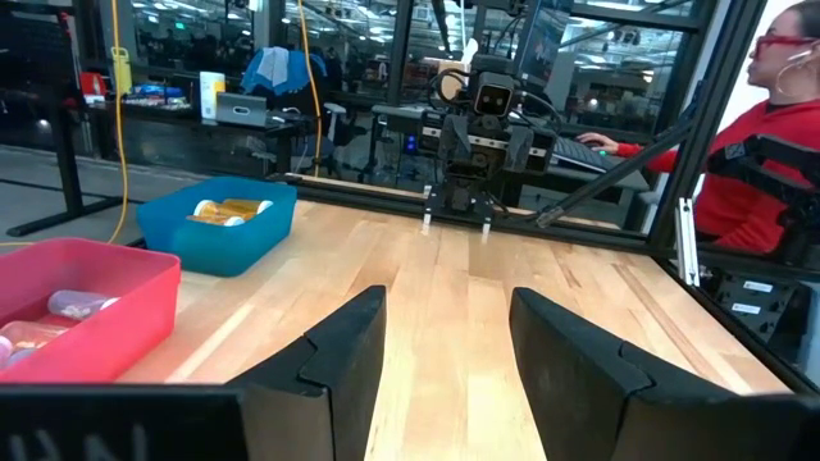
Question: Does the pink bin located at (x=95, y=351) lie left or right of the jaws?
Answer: left

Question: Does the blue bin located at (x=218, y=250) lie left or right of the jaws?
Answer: left

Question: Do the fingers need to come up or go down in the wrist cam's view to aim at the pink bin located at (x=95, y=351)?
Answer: down

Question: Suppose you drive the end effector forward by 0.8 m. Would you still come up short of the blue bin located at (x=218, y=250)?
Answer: No.

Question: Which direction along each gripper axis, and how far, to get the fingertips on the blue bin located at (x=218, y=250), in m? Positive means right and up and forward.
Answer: [-0.235, -0.121, 0.343]

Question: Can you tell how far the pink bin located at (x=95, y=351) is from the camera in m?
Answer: 0.285

